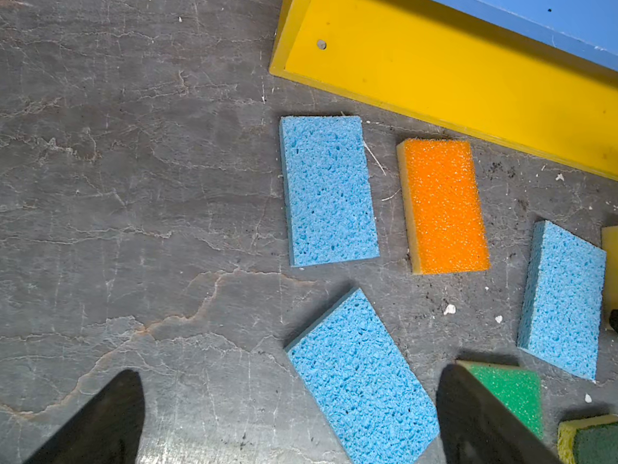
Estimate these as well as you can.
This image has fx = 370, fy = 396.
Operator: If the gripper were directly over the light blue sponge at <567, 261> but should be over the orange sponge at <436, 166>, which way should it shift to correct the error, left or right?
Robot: left
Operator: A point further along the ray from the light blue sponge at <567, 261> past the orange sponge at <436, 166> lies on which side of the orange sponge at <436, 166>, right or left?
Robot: left
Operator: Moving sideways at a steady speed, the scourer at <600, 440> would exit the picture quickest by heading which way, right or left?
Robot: right
